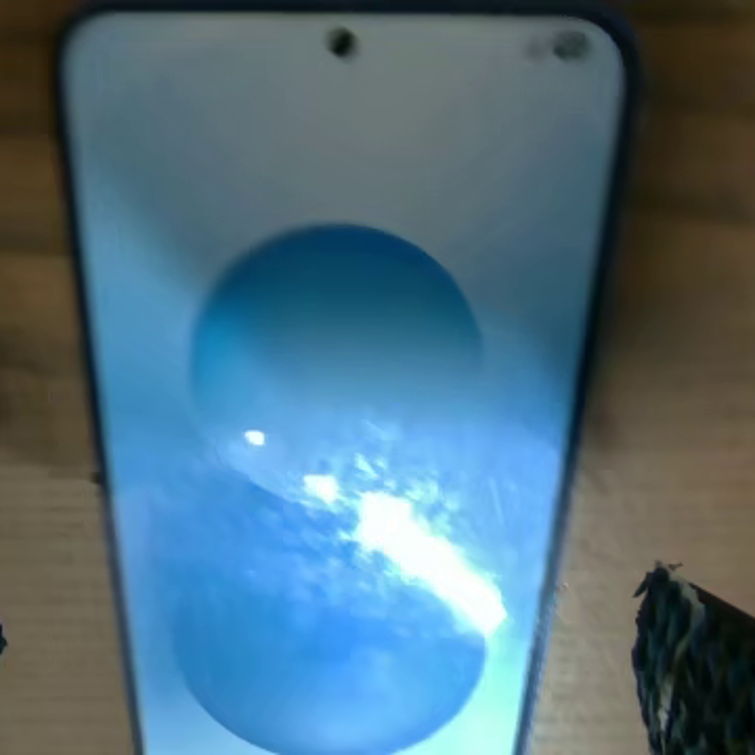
What's the camera depth reading for the phone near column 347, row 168? 9.9 centimetres
In the camera on the hand, the phone is how much up or down from the gripper center line? Up 5.6 centimetres
If I wanted my jaws lined up with the phone, how far would I slide sideways? Right 0.4 centimetres
